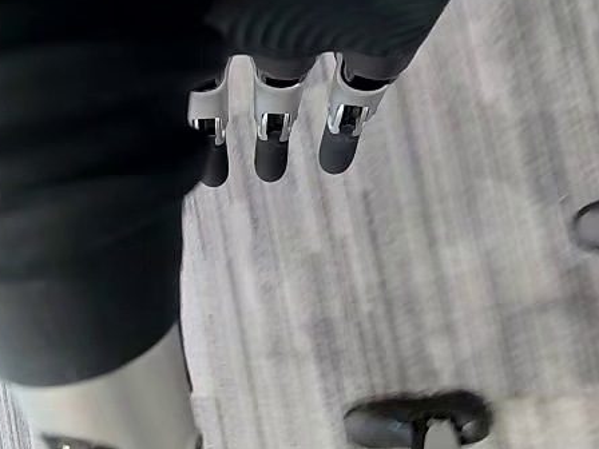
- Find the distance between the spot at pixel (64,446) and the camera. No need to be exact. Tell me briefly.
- Looking through the camera, the spot at pixel (64,446) is about 0.06 m away.
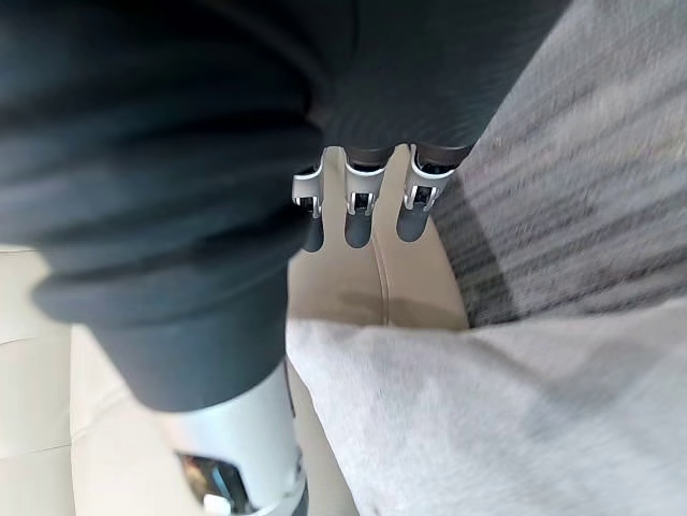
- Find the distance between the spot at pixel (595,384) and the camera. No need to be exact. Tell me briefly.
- Looking through the camera, the spot at pixel (595,384) is about 0.16 m away.
